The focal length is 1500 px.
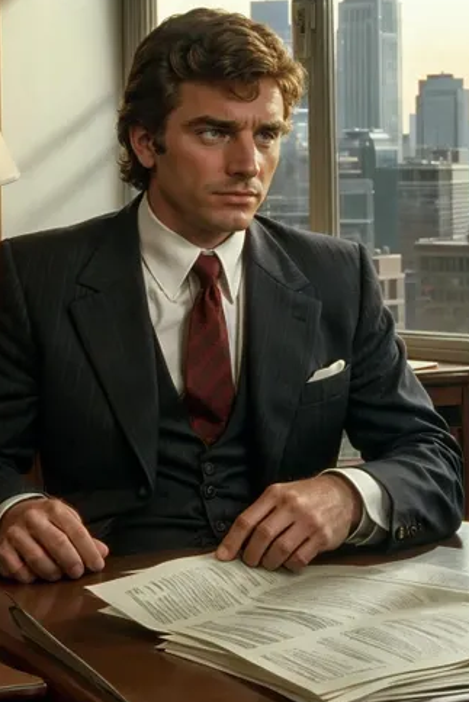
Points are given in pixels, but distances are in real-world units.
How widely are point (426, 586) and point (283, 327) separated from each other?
630 mm

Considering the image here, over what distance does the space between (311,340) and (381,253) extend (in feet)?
5.18

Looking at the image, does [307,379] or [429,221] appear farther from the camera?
[429,221]

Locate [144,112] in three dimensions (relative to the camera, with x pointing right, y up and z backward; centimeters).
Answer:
(-14, 36, -227)

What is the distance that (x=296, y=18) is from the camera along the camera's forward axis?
3728mm

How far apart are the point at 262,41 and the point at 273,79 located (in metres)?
0.06

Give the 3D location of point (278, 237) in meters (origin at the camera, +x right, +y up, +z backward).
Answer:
(0.07, 0.18, -2.35)

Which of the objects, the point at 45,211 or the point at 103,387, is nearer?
the point at 103,387

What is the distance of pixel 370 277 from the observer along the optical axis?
234cm

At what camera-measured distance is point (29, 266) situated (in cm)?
218

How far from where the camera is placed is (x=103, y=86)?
4.01m

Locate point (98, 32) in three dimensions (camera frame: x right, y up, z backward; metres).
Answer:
(-0.37, 0.86, -3.99)

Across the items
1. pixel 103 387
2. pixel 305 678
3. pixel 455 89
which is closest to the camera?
pixel 305 678

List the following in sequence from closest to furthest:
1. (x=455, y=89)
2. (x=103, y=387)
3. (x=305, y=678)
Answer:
(x=305, y=678), (x=103, y=387), (x=455, y=89)

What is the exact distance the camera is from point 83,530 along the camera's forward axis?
1.83 m

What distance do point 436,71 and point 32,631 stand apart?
7.82 feet

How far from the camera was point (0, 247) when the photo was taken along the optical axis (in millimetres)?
2217

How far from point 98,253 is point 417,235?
1.65 metres

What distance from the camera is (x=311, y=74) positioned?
3.75 meters

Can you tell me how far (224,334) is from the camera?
218 cm

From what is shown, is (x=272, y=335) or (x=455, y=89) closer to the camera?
(x=272, y=335)

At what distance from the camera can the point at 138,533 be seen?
209 centimetres

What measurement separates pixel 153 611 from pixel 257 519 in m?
0.25
